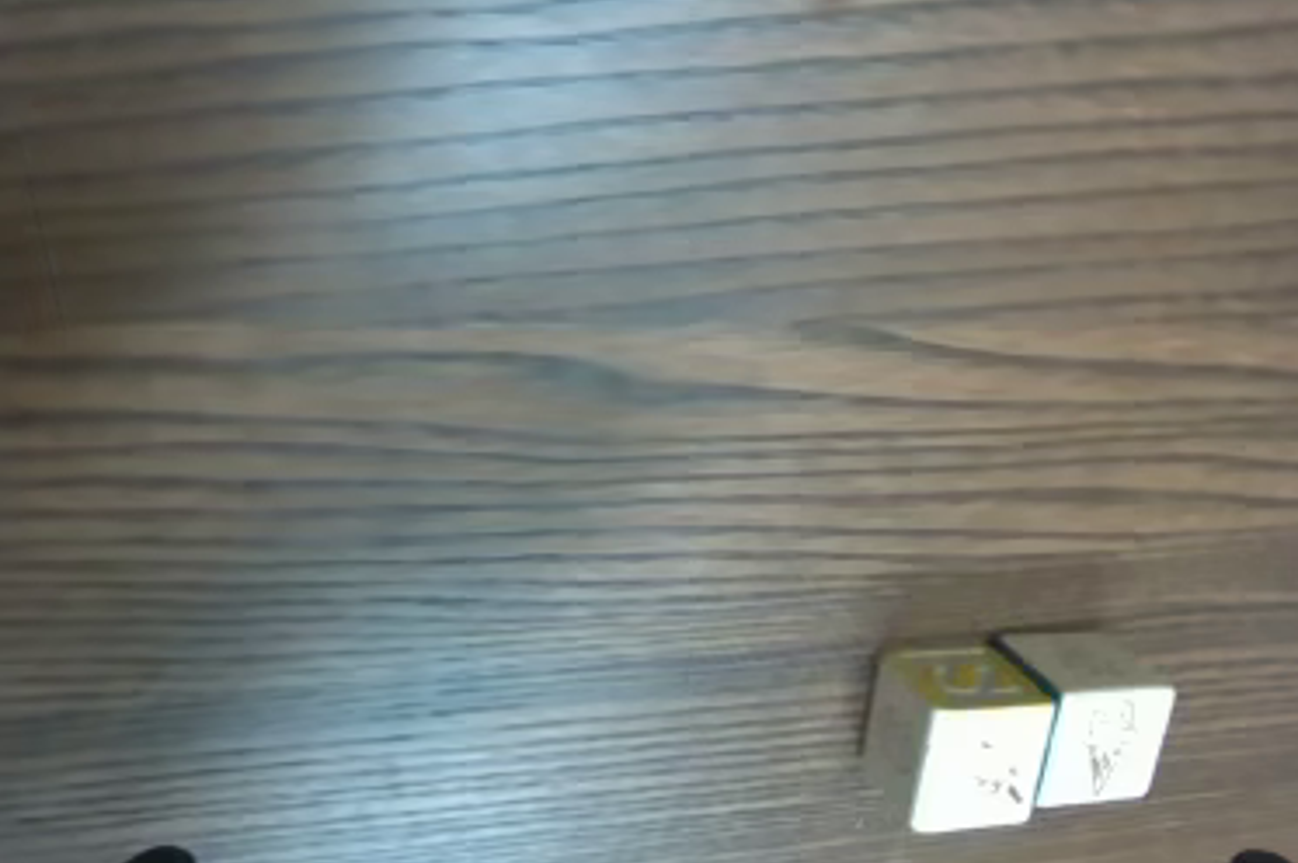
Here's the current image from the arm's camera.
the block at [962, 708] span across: 4 centimetres.
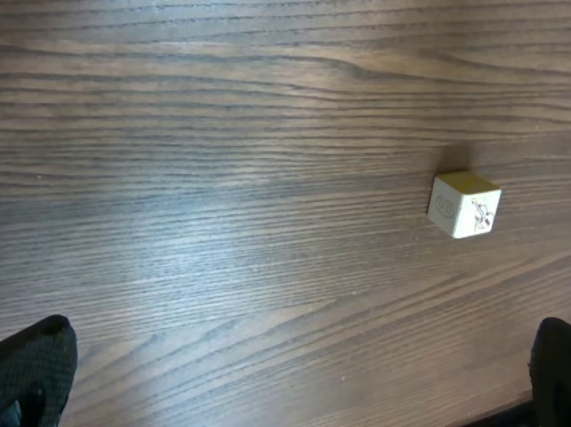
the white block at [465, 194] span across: 4 centimetres.
